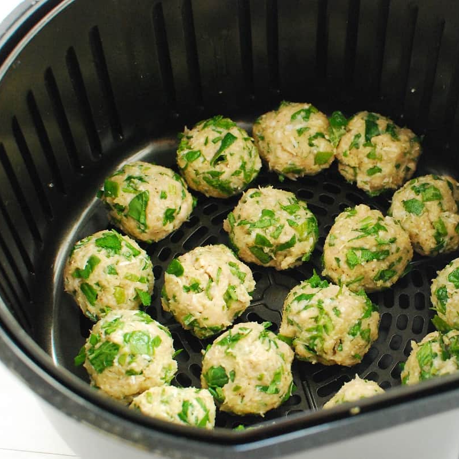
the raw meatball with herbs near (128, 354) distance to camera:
43.7 cm.
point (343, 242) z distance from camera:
47.7 cm.
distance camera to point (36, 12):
43.9 cm.
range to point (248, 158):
50.7 cm.
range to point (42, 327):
47.9 cm.
